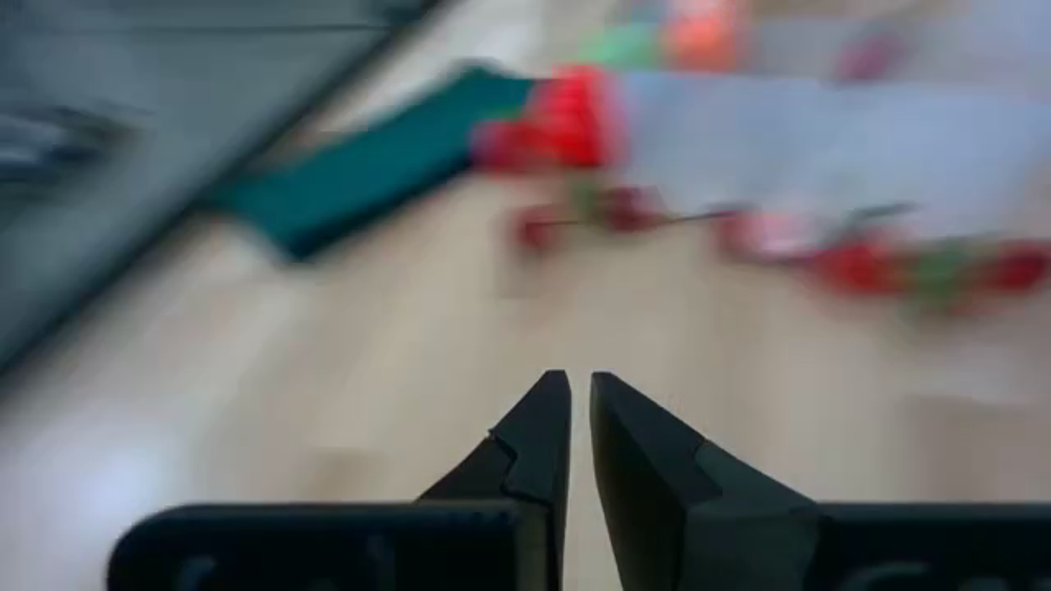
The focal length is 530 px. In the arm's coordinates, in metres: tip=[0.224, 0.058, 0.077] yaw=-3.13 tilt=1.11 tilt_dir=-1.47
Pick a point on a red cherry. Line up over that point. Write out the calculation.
Red cherry: pixel (1020, 263)
Spot straight below the gripper: (608, 535)
Error right in the picture ≈ 0.167 m
Error up in the picture ≈ 0.087 m
Picture right, in the arm's axes = (cos(yaw), sin(yaw)) = (cos(-3.13), sin(-3.13)) = (-1.000, -0.012)
Picture up, in the arm's axes = (-sin(yaw), cos(yaw)) = (0.012, -1.000)
Move = error right × picture right + error up × picture up = 0.167 × (-1.000, -0.012) + 0.087 × (0.012, -1.000) = (-0.166, -0.089) m
Goal = tip + move = (0.224, 0.058) + (-0.166, -0.089) = (0.058, -0.031) m
Distance to move = √((-0.166)² + (-0.089)²) = 0.188 m
Already lined up (within 0.02 m)? 0.188 ≥ 0.02, so no
